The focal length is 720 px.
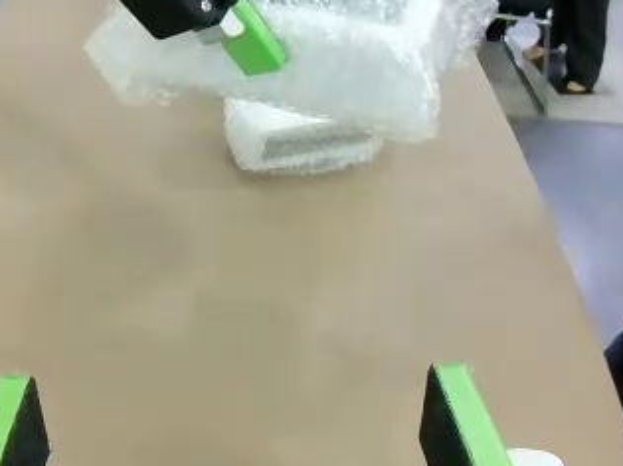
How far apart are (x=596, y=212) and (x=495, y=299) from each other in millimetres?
1656

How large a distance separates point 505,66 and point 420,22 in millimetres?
2438

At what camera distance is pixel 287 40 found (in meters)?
0.302

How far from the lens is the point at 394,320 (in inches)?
22.51

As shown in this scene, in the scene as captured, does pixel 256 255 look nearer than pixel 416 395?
No

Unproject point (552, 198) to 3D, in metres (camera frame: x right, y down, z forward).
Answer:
(0.733, -0.097, 2.104)

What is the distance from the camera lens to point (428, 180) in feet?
2.278

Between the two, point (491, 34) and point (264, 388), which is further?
point (491, 34)

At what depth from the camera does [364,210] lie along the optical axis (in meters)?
0.654

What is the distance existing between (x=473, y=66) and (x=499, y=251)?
0.304 m

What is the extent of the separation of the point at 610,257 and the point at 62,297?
5.855ft

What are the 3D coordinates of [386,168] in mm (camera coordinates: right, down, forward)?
(73, -61, 695)

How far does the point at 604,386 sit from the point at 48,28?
70.2 cm

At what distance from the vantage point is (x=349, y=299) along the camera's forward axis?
58.1cm

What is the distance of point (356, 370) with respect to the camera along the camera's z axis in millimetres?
537

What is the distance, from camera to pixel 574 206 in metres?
2.103

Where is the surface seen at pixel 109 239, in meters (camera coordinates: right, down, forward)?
(-0.168, 0.007, 0.586)

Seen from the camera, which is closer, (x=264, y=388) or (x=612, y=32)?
(x=264, y=388)

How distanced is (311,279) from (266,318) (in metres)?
0.056

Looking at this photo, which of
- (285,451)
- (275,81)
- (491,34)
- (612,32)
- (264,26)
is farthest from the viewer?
(612,32)

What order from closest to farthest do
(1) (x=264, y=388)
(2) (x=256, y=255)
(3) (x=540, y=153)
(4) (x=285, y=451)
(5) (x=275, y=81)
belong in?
(5) (x=275, y=81) < (4) (x=285, y=451) < (1) (x=264, y=388) < (2) (x=256, y=255) < (3) (x=540, y=153)

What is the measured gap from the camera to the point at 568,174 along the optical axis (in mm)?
2200

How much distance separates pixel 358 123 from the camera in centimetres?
32.2
